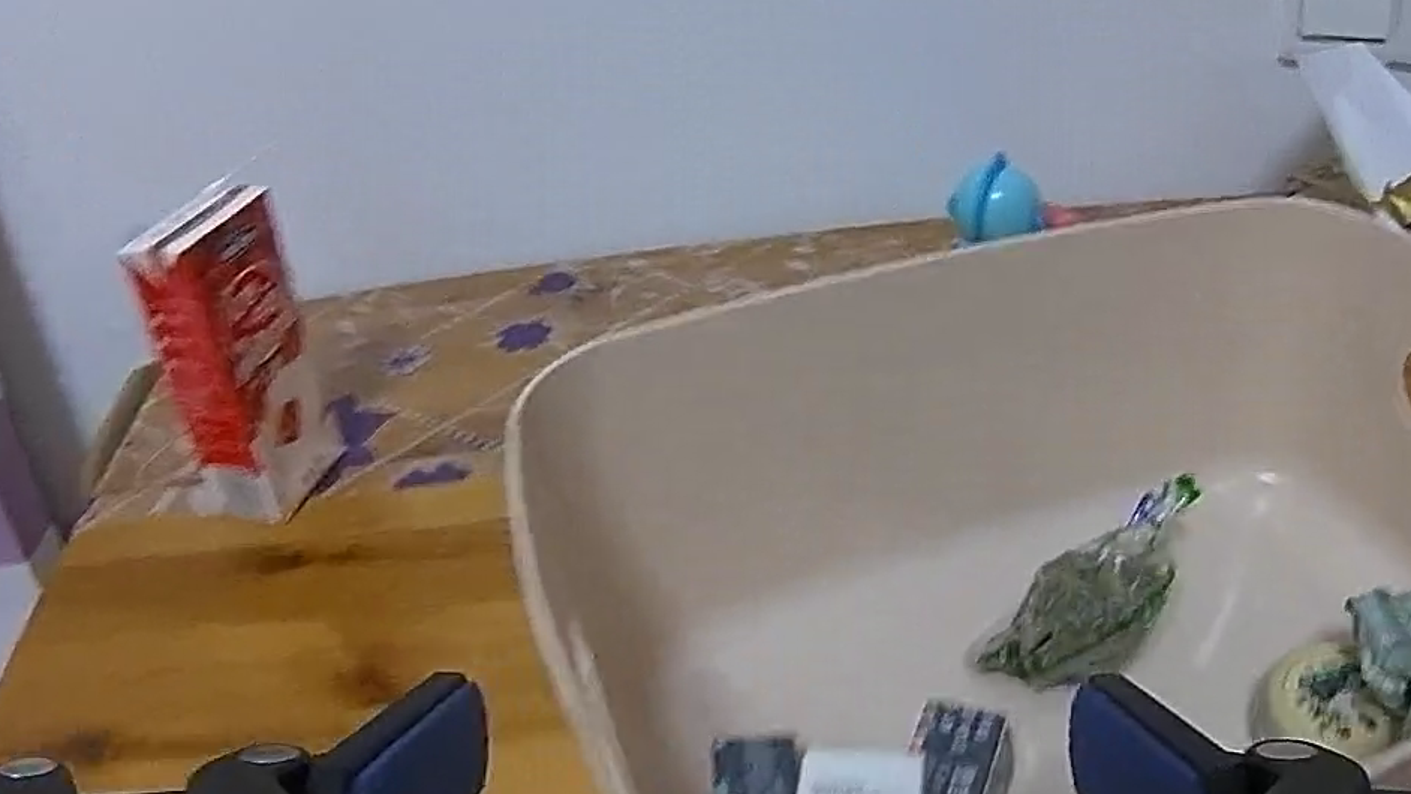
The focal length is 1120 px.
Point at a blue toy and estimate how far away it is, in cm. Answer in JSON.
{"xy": [995, 202], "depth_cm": 53.4}
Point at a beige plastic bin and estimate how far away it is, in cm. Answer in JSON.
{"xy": [779, 507], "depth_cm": 36.1}
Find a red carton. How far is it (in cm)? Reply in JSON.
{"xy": [213, 283], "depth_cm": 39.0}
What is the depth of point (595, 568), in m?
0.326
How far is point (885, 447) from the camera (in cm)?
36.4
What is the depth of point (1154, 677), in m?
0.345
